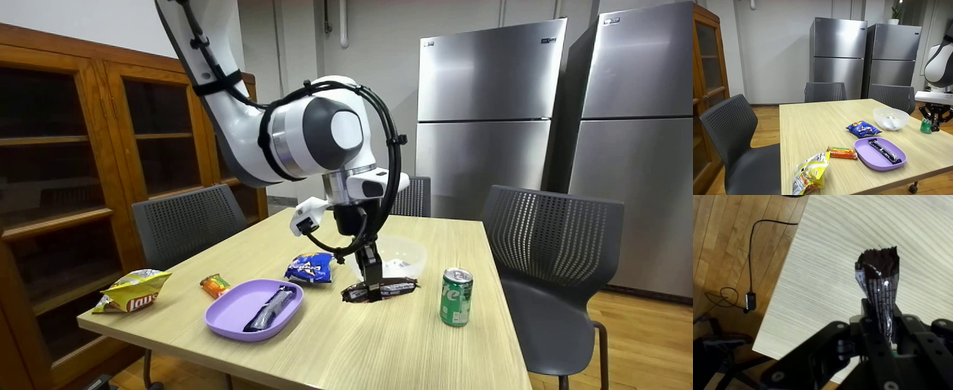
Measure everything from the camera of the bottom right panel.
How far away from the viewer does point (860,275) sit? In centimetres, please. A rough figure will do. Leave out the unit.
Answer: 13
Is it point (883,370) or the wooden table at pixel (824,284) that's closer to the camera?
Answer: point (883,370)
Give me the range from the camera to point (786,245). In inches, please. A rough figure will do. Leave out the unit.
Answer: 41
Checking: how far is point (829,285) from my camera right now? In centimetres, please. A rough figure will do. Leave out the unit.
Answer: 29
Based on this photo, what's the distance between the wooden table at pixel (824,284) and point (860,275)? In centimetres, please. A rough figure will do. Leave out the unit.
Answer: 16
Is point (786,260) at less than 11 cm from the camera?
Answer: No
